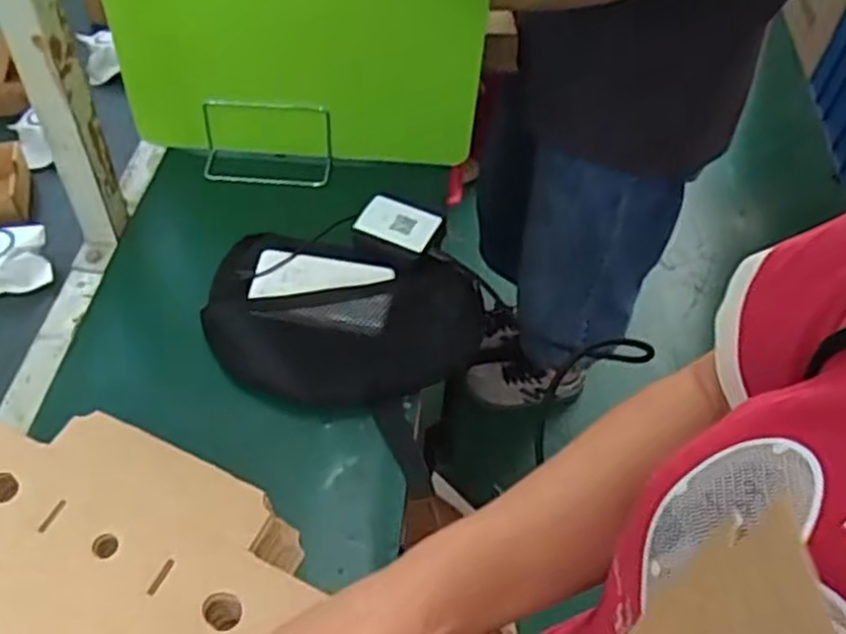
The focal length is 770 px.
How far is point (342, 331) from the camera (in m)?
0.722
